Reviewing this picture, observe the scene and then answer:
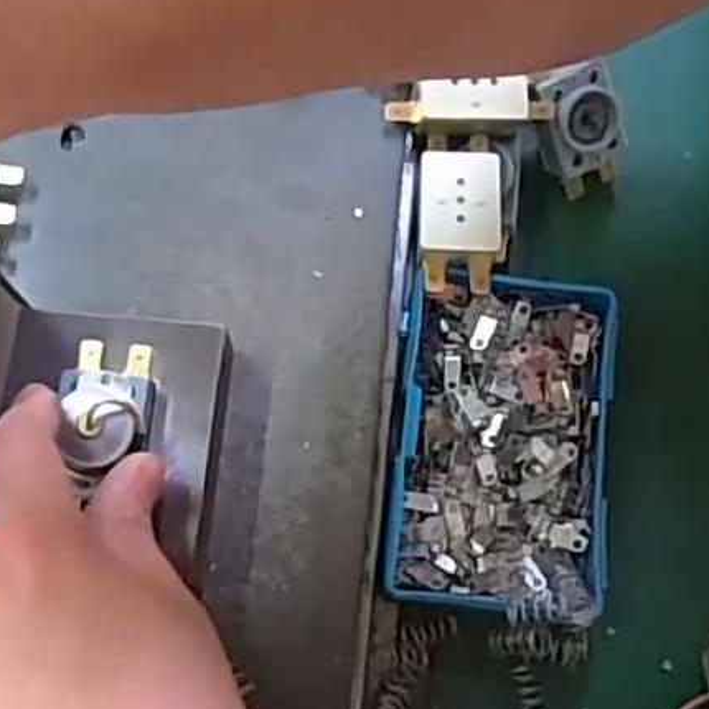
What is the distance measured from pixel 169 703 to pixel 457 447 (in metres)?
0.167

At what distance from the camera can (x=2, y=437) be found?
0.248 m

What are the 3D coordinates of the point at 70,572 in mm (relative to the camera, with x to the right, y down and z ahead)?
(-64, 50, 217)

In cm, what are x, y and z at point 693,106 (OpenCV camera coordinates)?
(13.2, -9.6, 39.6)

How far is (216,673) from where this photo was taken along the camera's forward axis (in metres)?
0.213

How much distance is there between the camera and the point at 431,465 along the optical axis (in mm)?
338

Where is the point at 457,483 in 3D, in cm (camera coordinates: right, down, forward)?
(3.5, 4.6, 34.2)

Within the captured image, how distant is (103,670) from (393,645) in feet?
0.458

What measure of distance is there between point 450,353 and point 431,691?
0.380 ft

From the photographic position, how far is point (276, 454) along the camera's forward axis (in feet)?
1.046

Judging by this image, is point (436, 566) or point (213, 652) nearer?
point (213, 652)

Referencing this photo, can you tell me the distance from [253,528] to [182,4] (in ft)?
0.632

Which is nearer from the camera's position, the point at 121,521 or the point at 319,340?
the point at 121,521

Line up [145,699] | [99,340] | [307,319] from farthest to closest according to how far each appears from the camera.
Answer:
[307,319], [99,340], [145,699]

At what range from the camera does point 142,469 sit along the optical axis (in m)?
0.276

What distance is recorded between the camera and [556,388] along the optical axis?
345 mm

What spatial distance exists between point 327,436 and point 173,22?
7.29 inches

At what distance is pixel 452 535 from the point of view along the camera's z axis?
33.2 centimetres

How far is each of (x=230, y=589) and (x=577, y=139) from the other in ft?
0.665

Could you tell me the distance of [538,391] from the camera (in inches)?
13.63

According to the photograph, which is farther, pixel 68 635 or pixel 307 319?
pixel 307 319

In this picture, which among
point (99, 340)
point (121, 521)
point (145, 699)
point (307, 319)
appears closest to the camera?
point (145, 699)

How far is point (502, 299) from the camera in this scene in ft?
1.155
